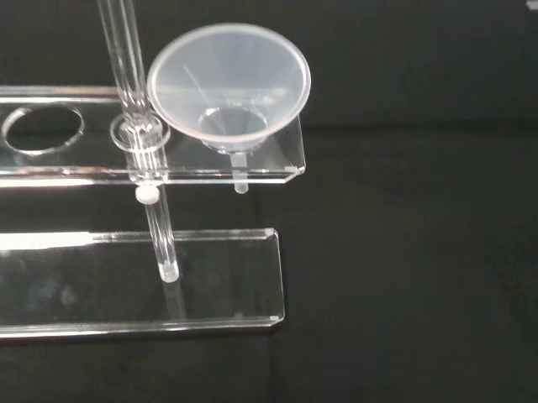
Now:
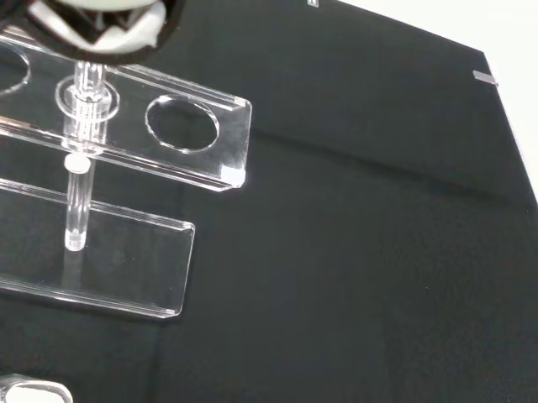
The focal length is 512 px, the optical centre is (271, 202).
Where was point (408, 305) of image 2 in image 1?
[521, 256]
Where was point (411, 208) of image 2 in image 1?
[495, 156]
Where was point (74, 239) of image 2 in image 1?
[168, 270]
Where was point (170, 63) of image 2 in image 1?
hidden
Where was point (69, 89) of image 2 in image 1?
[122, 127]
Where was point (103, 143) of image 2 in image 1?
[165, 167]
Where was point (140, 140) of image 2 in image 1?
[198, 155]
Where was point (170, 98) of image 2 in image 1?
[215, 109]
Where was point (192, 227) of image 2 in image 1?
[274, 233]
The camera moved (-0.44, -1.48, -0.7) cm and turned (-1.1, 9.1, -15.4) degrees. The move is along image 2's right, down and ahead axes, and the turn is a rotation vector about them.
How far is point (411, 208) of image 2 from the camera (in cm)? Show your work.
In image 1: (495, 156)
Lens distortion: small
Without the rotation = (495, 156) rotated by (1.1, -9.1, 15.4) degrees = (410, 196)
Parallax in y = 196 - 208 = -12 px
Pixels from centre = 196 - 202 = -6 px
Depth = (focal length * move down - pixels from centre * move ahead) / parallax = (512 * (-1.48) - (-6) * (-0.7)) / (-12) = (-757.76 - 4.2) / (-12) = -761.96 / (-12) = 63.5 cm
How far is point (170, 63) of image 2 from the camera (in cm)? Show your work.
In image 1: hidden, so can't triangulate
Depth: about 62.1 cm
